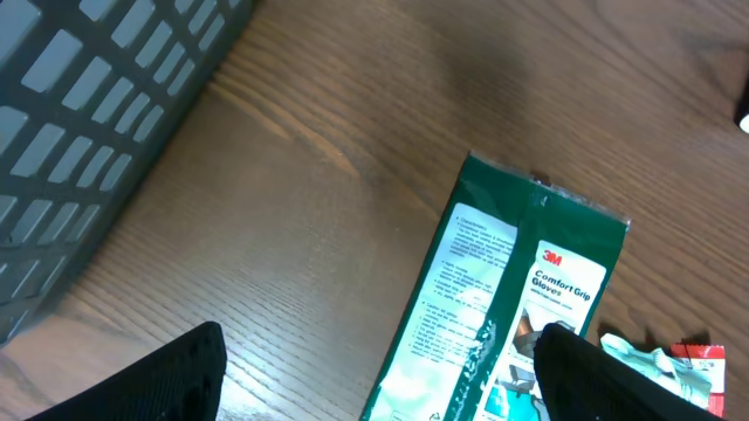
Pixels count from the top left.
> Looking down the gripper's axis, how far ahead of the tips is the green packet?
0.177 meters
